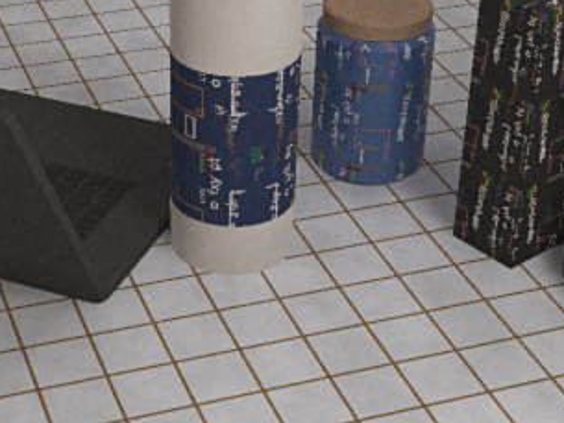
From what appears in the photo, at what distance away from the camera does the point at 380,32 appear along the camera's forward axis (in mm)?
1050

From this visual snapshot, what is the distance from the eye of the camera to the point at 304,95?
4.089 feet

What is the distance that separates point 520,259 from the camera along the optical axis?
3.393 feet

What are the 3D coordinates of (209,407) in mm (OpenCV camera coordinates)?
(-44, 120, 892)

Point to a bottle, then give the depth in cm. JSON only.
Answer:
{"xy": [235, 60], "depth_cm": 92.5}

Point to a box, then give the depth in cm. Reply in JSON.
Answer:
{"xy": [537, 96], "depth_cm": 96.0}

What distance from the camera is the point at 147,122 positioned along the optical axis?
1.171m

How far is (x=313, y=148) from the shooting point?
3.724 ft

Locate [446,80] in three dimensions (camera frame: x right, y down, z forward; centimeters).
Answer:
(14.4, -11.5, 127.9)

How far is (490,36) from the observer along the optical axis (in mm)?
970

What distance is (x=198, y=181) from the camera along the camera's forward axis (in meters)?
0.980

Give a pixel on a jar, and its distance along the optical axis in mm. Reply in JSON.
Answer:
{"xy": [372, 82], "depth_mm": 1068}

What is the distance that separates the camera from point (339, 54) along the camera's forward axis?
1067mm
